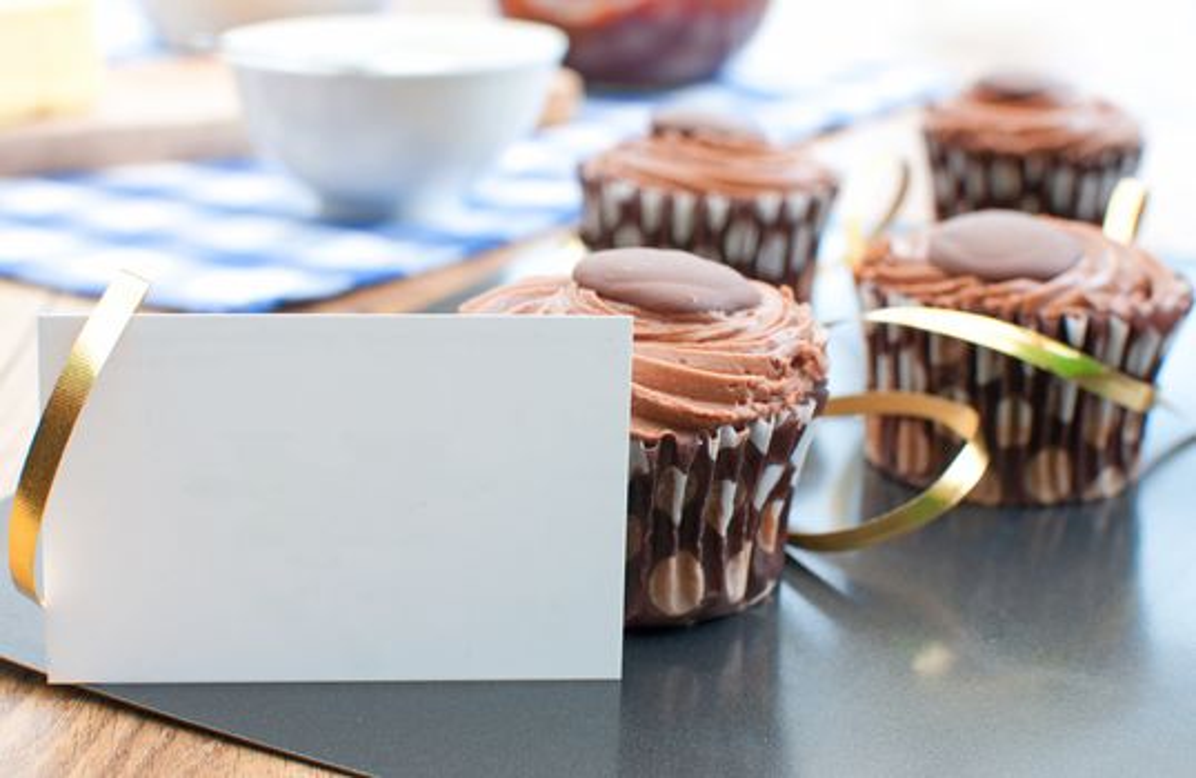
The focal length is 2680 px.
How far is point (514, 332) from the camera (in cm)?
46.0
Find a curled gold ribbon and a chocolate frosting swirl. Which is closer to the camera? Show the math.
Curled gold ribbon: at (65, 423), depth: about 44.9 cm
Chocolate frosting swirl: at (692, 347), depth: about 49.5 cm
Comparison: 44.9 < 49.5
Closer: curled gold ribbon
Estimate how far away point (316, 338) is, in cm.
45.7
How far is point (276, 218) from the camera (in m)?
0.760
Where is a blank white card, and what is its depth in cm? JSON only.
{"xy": [343, 499], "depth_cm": 46.4}
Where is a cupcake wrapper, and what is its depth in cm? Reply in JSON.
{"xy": [1014, 407], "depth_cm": 57.3}
